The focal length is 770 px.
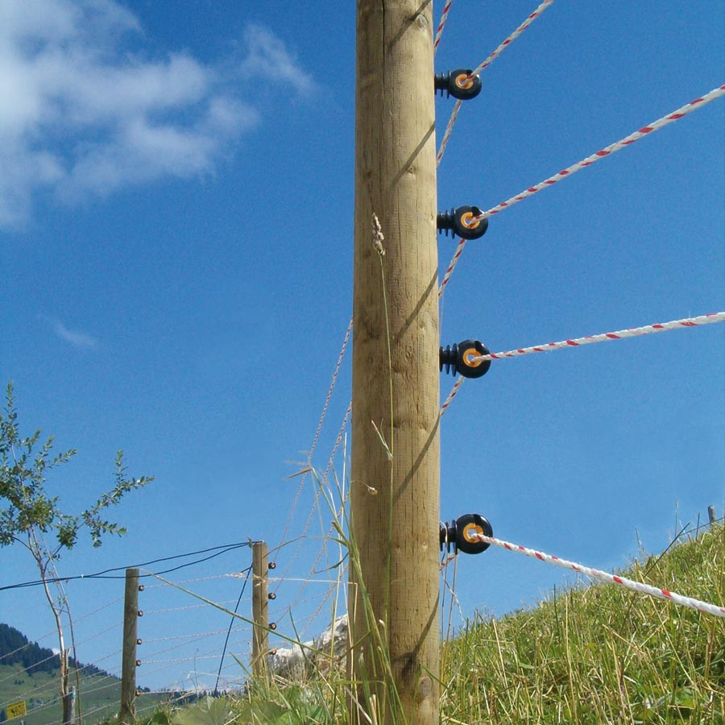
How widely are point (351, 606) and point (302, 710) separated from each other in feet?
1.37

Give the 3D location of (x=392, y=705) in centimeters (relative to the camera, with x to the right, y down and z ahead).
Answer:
(7, 82, 185)

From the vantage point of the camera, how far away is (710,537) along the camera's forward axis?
5.11 m

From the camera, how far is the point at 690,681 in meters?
2.19

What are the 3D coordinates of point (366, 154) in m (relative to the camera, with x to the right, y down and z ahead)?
(0.01, -0.59, 2.21)

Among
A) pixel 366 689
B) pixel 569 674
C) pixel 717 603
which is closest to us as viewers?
pixel 366 689

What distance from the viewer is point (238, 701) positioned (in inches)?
121

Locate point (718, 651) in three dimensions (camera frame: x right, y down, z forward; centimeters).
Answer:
(115, 93, 250)

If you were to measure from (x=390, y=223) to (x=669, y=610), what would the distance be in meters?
1.86

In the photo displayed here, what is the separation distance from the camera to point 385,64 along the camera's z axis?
7.32 ft

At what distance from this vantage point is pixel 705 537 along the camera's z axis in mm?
5129

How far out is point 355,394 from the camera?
212 cm

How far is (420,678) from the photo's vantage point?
192 centimetres

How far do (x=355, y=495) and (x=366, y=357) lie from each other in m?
0.37

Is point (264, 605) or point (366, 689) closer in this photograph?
point (366, 689)

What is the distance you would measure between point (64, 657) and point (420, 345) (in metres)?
7.55

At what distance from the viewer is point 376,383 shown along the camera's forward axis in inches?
80.2

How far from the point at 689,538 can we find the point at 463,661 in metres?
3.25

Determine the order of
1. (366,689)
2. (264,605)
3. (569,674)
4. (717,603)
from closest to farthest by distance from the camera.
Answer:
1. (366,689)
2. (569,674)
3. (717,603)
4. (264,605)

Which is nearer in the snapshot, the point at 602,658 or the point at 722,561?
the point at 602,658

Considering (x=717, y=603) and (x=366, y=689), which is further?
(x=717, y=603)

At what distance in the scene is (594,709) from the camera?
2148mm

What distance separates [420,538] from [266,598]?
5.10 m
